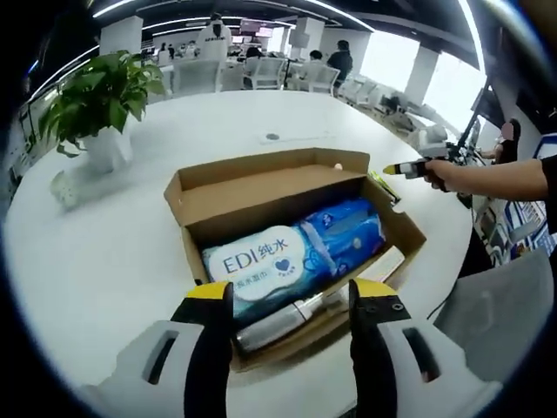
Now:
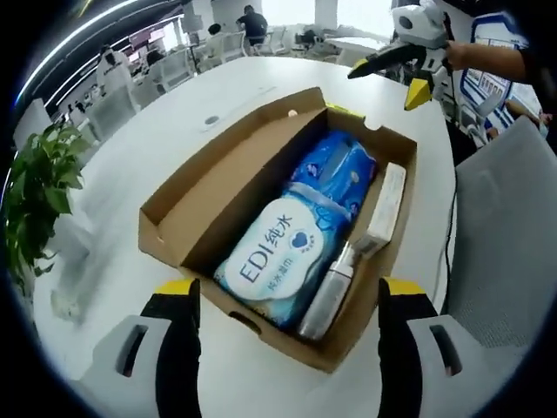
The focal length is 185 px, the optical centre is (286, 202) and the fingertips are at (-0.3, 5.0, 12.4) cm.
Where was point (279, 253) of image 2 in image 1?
[261, 265]
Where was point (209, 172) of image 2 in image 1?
[248, 177]
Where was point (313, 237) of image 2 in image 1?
[294, 268]
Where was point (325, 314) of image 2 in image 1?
[264, 335]
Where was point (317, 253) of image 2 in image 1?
[289, 282]
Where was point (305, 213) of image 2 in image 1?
[300, 248]
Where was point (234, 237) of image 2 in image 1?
[236, 234]
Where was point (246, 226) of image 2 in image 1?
[250, 232]
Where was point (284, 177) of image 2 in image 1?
[301, 213]
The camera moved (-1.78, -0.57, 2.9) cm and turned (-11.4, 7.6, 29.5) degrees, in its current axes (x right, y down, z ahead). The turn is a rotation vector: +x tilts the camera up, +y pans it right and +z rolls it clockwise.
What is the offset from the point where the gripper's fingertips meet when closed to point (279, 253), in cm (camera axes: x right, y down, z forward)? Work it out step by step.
Same point in image 1: (261, 265)
Lens distortion: small
Corrected for the turn = (261, 265) rotated by (11.4, -7.6, -29.5) degrees = (263, 238)
Shift in x = 263 − 279 = -16 px
Pixels from centre = 263 − 286 = -23 px
Depth = (focal length × move right − pixels from centre × move ahead) / shift = (185 × (-1.78) − (-23) × 2.9) / (-16) = (-329.3 − (-66.7)) / (-16) = -262.6 / (-16) = 16.4 cm
Right of the camera ≈ -0.7 cm
Down from the camera ≈ 4.7 cm
From the fingertips = (right, down, depth) − fingertips = (-0.7, 4.7, 16.4) − (-0.3, 5.0, 12.4) = (-0.4, -0.3, 4.0) cm
Between the fingers? no
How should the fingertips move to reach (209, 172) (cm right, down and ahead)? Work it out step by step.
Same point in image 1: (248, 177)
Lens distortion: small
Corrected for the turn = (248, 177) rotated by (11.4, -7.6, -29.5) degrees = (203, 169)
Shift in x = 203 − 209 = -6 px, too small to triangulate
Depth by eye ≈ 28.8 cm
Right of the camera ≈ -13.0 cm
Down from the camera ≈ -5.0 cm
From the fingertips = (right, down, depth) − fingertips = (-13.0, -5.0, 28.8) − (-0.3, 5.0, 12.4) = (-12.7, -10.0, 16.4) cm
Between the fingers? no
